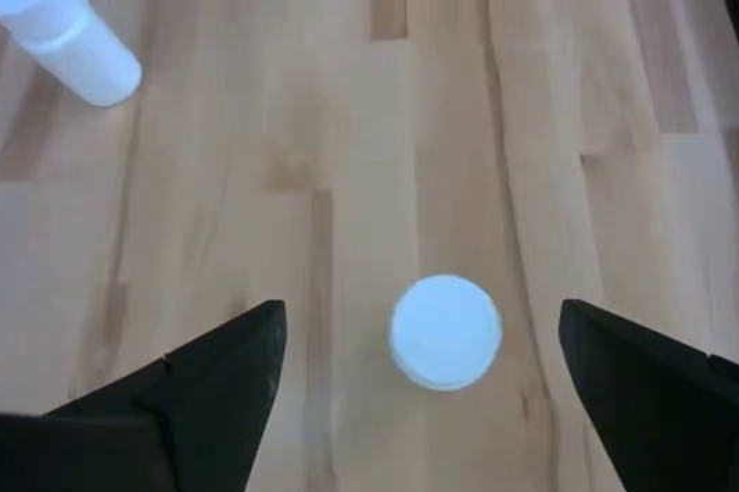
Input: If a line-scan sensor read this frame column by column starting from the right edge, which would it capture first, the round cap seen at x=444, y=319 or the bottle seen at x=56, y=28?
Output: The round cap.
Input: Is the statement 'the bottle seen at x=56, y=28 is to the left of the gripper, as the camera sees it' false or true?
Output: True.
